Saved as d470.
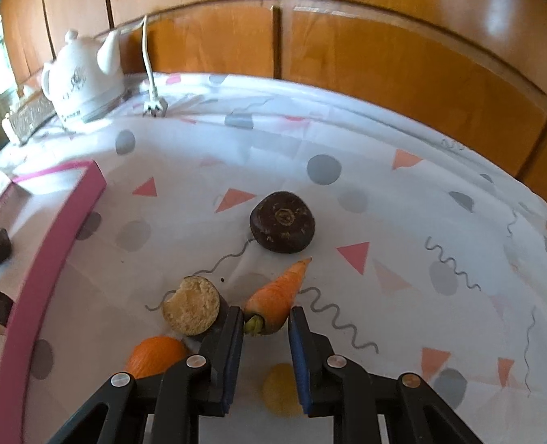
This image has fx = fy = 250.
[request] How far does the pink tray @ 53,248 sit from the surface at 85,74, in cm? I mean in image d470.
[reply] 33.6cm
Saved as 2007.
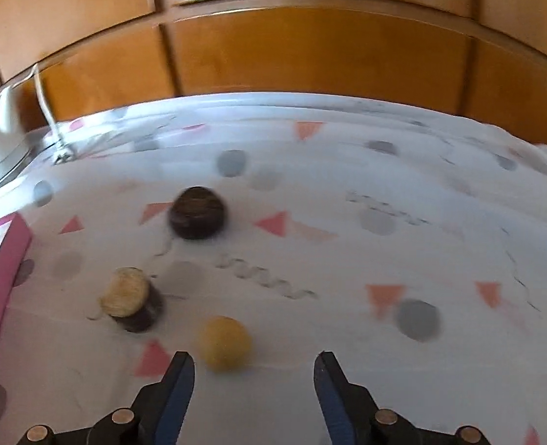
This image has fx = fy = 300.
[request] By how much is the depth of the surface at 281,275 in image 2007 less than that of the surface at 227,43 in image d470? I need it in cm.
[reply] 11.9cm
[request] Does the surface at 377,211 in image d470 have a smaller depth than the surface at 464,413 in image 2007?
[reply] no
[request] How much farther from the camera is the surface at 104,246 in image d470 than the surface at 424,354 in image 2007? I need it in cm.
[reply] 2.5cm
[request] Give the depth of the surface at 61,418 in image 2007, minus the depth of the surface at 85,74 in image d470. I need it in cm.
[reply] -16.4cm
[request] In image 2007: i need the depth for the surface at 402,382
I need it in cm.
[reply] 12.9cm
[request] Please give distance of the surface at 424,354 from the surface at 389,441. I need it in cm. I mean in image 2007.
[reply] 10.0cm
